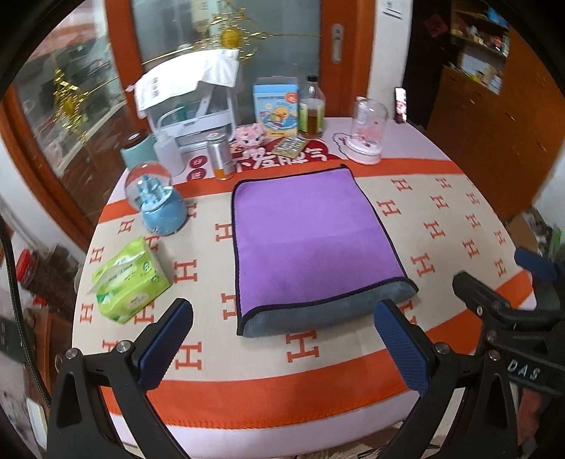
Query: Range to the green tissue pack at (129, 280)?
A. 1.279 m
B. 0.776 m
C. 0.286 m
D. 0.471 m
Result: C. 0.286 m
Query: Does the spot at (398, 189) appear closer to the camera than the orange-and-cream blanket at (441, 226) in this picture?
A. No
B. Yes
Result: A. No
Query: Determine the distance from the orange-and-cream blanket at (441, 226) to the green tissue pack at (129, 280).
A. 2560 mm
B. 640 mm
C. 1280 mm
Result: B. 640 mm
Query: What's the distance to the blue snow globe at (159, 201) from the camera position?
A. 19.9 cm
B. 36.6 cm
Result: B. 36.6 cm
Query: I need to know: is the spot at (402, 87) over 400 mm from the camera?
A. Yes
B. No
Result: A. Yes
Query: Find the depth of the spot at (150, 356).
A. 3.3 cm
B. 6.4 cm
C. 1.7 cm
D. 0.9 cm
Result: B. 6.4 cm
